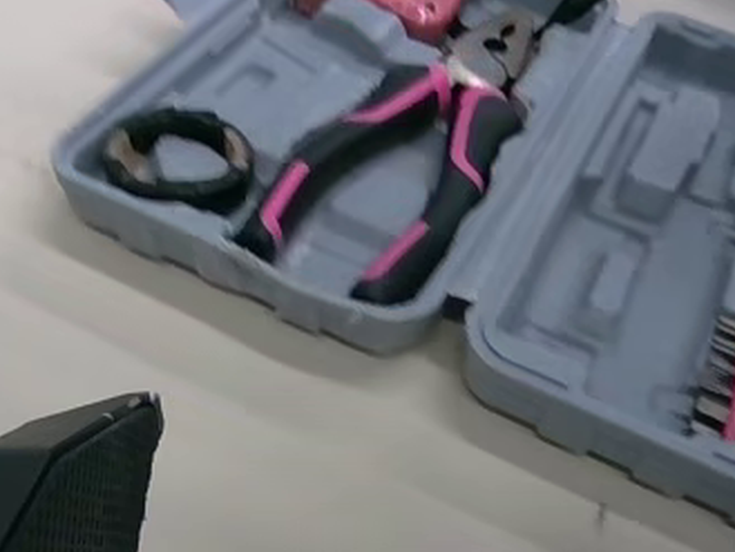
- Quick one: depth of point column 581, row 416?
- 20.3 cm
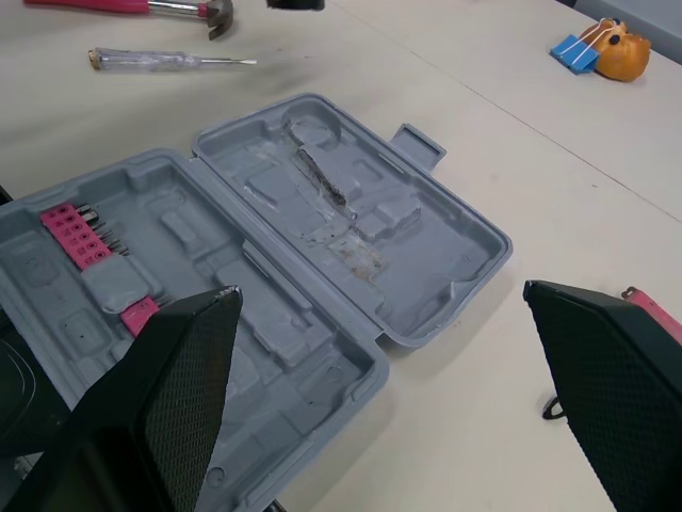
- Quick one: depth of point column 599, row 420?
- 7.4 cm
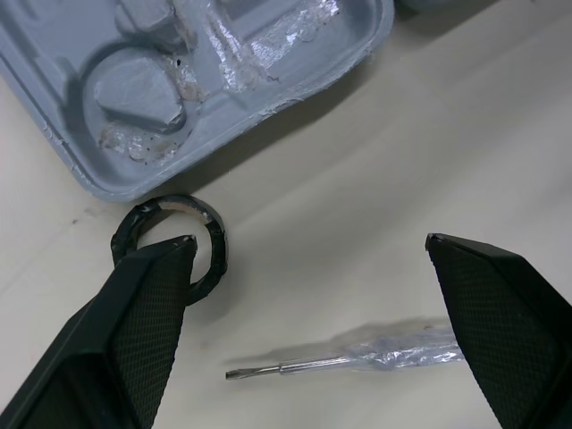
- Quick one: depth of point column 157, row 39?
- 12.0 cm
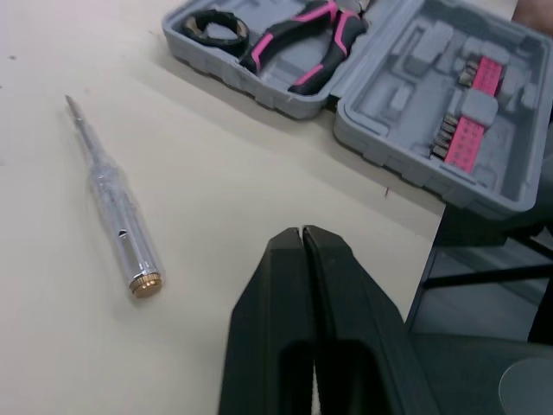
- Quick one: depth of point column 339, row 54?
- 22.8 cm
